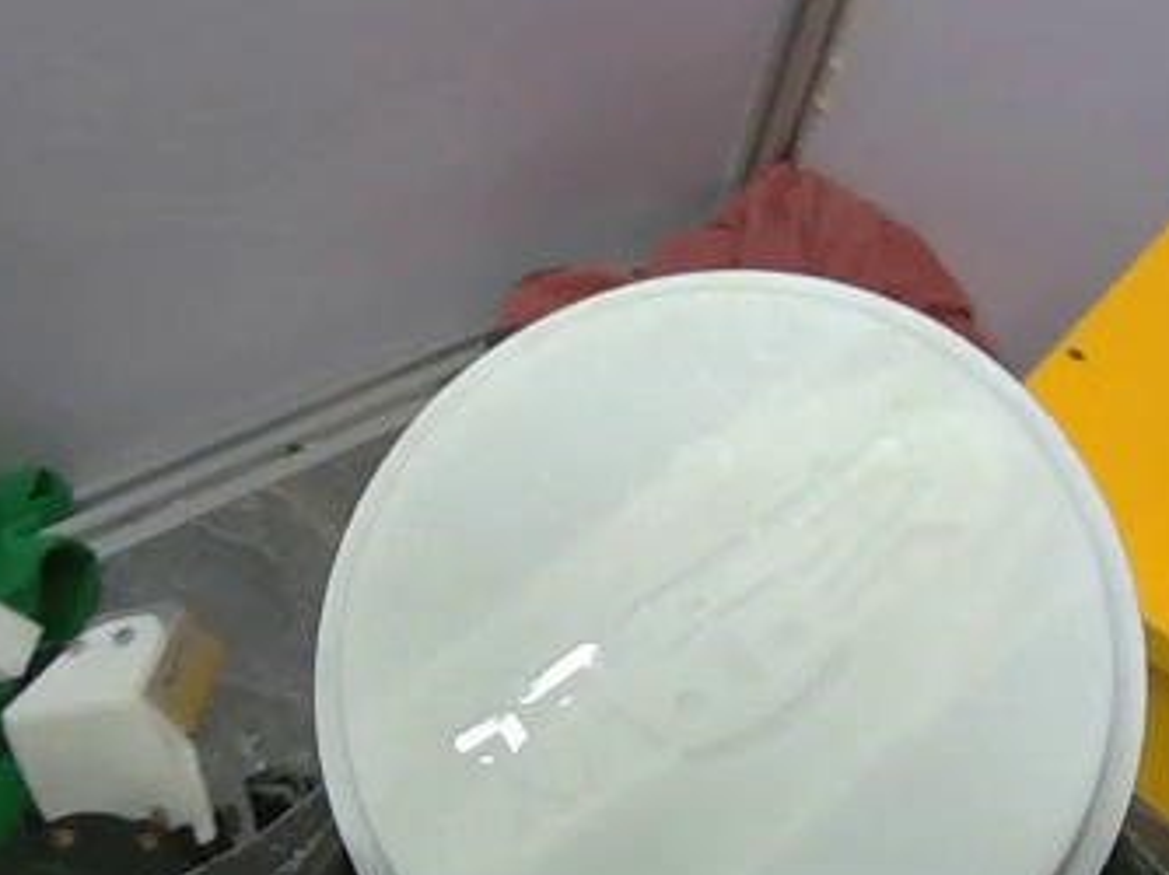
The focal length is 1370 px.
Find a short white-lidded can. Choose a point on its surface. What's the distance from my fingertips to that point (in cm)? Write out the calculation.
Where the fingertips would meet: at (728, 771), depth: about 14.9 cm
Short white-lidded can: at (729, 677), depth: about 10.6 cm
Forward = object depth - fingertip depth = 10.6 - 14.9 = -4.3 cm
Right of the fingertips: about 0.1 cm
Down from the fingertips: about -1.2 cm
Total distance = sqrt(forward^2 + right^2 + down^2) = sqrt((-4.3)^2 + 0.1^2 + (-1.2)^2) = 4.5 cm
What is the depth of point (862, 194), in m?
0.891
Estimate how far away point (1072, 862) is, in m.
0.104
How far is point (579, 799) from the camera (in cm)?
10.3
